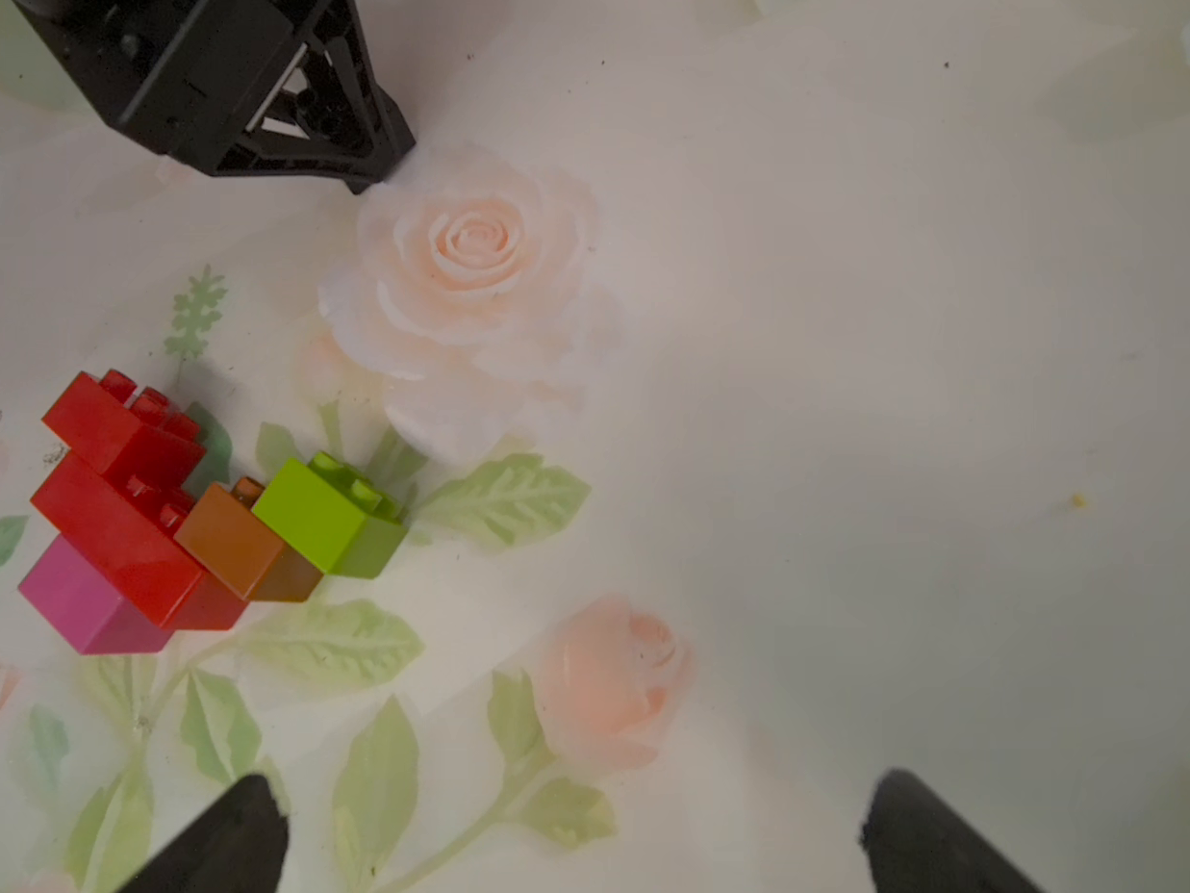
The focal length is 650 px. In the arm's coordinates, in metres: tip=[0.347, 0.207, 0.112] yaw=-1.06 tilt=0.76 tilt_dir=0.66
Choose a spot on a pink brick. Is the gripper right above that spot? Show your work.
Pink brick: at (66, 588)
Where the gripper would land: (623, 712)
Offset right in the image ≈ -0.167 m
Offset up in the image ≈ 0.032 m
Image right, in the arm's axes = (cos(yaw), sin(yaw)) = (cos(-1.06), sin(-1.06)) = (0.489, -0.872)
Image up, in the arm's axes = (-sin(yaw), cos(yaw)) = (0.872, 0.489)
Move = offset right × image right + offset up × image up = -0.167 × (0.489, -0.872) + 0.032 × (0.872, 0.489) = (-0.054, 0.161) m
Target = tip + move = (0.347, 0.207) + (-0.054, 0.161) = (0.293, 0.368) m
Distance to move = √((-0.054)² + 0.161²) = 0.170 m
Lined up (within 0.02 m)? 0.170 ≥ 0.02, so no
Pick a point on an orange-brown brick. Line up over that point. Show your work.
Orange-brown brick: at (220, 532)
Where the gripper would land: (623, 712)
Offset right in the image ≈ -0.117 m
Offset up in the image ≈ 0.046 m
Image right, in the arm's axes = (cos(yaw), sin(yaw)) = (cos(-1.06), sin(-1.06)) = (0.489, -0.872)
Image up, in the arm's axes = (-sin(yaw), cos(yaw)) = (0.872, 0.489)
Move = offset right × image right + offset up × image up = -0.117 × (0.489, -0.872) + 0.046 × (0.872, 0.489) = (-0.017, 0.125) m
Target = tip + move = (0.347, 0.207) + (-0.017, 0.125) = (0.330, 0.332) m
Distance to move = √((-0.017)² + 0.125²) = 0.126 m
Lined up before moving (within 0.02 m)? 0.126 ≥ 0.02, so no
